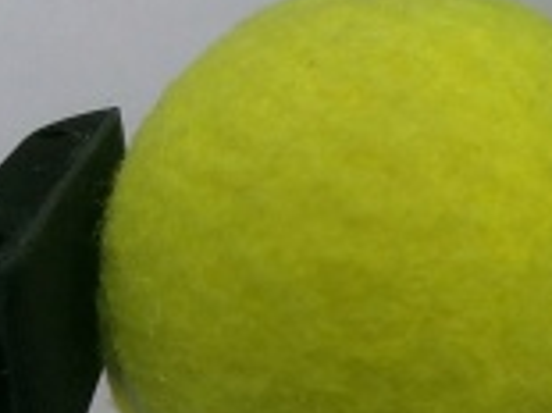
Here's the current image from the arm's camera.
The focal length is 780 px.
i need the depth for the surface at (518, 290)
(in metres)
0.069
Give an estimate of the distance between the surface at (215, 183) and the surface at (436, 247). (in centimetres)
2.3
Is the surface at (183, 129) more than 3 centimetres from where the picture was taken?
yes
